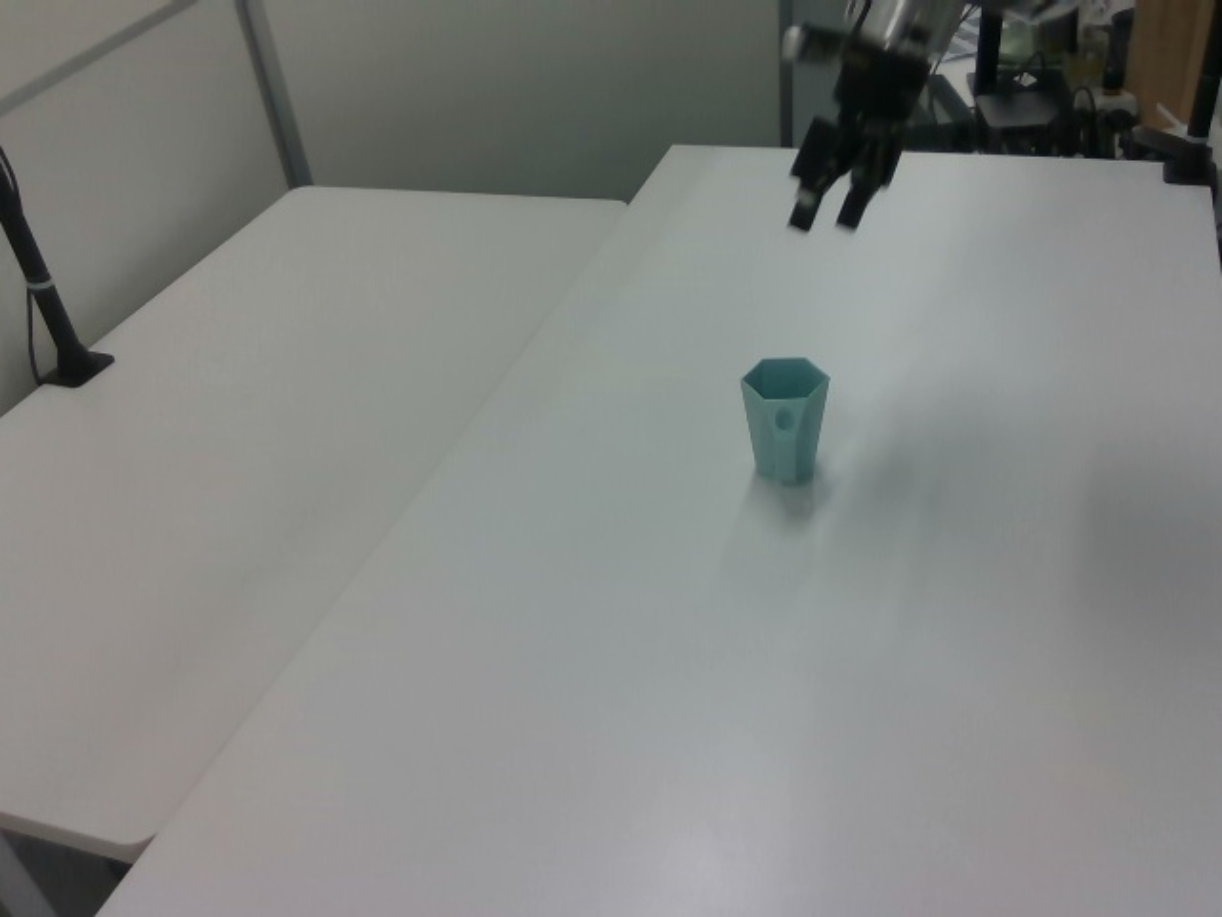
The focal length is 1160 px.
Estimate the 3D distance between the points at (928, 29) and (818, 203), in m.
0.171
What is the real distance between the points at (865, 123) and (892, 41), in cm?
7.6
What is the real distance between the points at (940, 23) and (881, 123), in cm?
10.4
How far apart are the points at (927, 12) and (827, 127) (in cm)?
12.1
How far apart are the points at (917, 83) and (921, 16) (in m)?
0.060
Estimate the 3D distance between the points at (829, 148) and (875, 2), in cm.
12.6
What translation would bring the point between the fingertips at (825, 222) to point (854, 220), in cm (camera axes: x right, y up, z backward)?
3.3, 0.7, -2.7
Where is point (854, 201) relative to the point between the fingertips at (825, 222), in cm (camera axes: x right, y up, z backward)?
3.2, 2.5, -2.3
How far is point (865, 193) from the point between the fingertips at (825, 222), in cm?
5.3
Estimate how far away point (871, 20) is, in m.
1.003
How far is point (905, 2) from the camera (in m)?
0.983
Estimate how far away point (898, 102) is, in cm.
102.6
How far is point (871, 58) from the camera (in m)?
1.032
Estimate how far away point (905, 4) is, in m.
0.983
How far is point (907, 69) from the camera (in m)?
1.013
